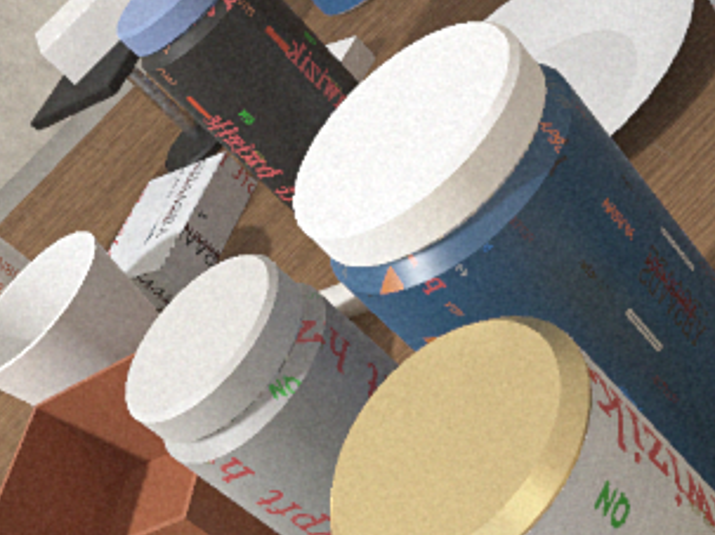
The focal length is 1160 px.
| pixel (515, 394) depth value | 229 mm. |
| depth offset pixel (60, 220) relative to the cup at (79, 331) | 351 mm. |
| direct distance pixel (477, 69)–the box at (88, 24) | 500 mm. |
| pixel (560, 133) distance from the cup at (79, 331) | 332 mm. |
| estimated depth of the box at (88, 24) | 733 mm. |
